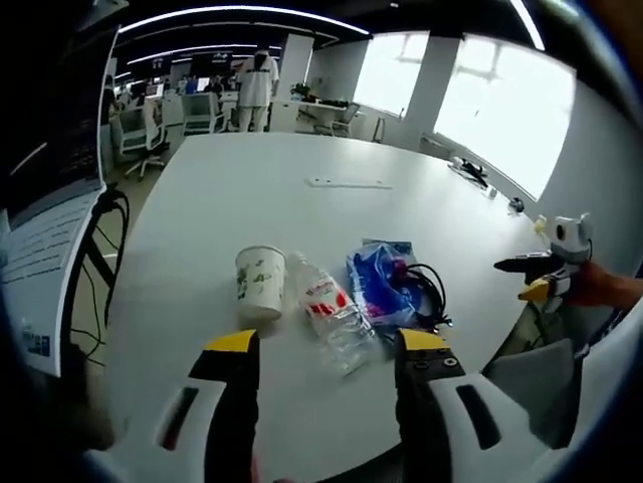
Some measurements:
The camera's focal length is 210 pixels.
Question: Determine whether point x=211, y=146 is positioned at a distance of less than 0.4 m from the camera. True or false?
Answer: false

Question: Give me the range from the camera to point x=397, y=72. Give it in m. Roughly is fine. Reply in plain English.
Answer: The z-distance from the camera to point x=397, y=72 is 2.76 m.

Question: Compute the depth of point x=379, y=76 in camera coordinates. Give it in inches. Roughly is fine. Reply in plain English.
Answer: Along the camera's viewing axis, point x=379, y=76 is 123 in out.

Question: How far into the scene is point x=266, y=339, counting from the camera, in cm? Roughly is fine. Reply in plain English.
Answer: Along the camera's viewing axis, point x=266, y=339 is 23 cm out.

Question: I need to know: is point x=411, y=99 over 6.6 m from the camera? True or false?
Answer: false

